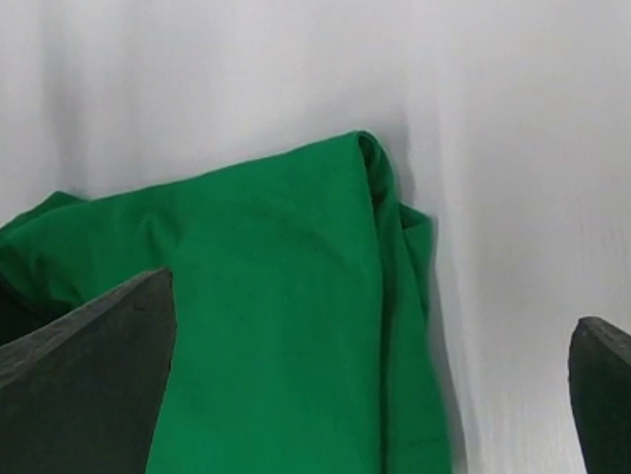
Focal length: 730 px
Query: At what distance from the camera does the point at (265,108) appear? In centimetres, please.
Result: 34.3 centimetres or so.
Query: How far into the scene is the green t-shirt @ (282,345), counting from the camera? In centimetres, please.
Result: Its depth is about 30.1 centimetres.
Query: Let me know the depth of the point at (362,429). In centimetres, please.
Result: Maybe 27.0 centimetres.
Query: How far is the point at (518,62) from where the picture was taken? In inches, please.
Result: Approximately 11.0 inches.
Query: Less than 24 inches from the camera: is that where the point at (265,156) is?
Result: Yes
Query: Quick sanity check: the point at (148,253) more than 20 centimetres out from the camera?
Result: Yes
